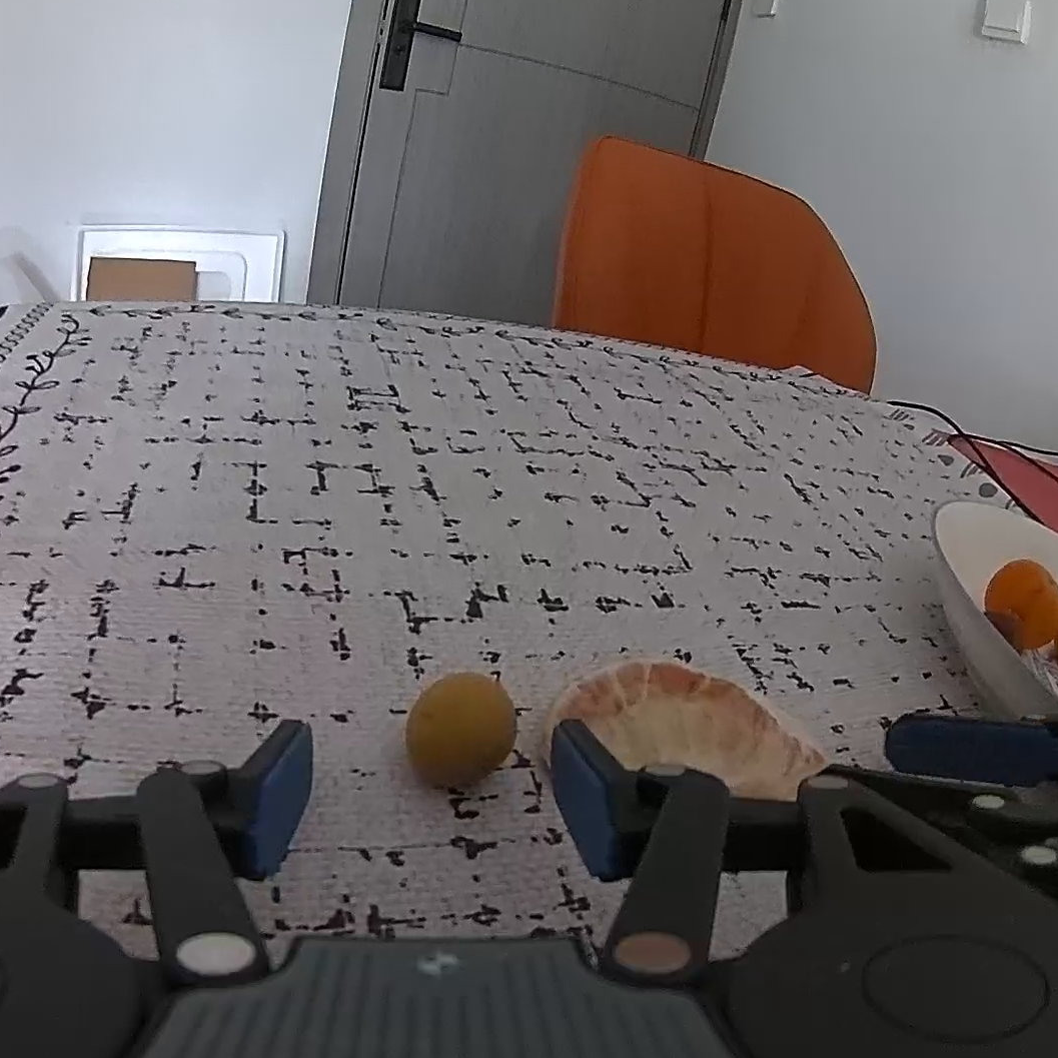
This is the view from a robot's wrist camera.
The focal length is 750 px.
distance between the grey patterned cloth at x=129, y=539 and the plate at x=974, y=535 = 36.4 cm
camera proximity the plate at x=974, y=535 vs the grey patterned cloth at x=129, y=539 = the grey patterned cloth
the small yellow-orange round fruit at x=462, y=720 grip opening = 2.6 cm
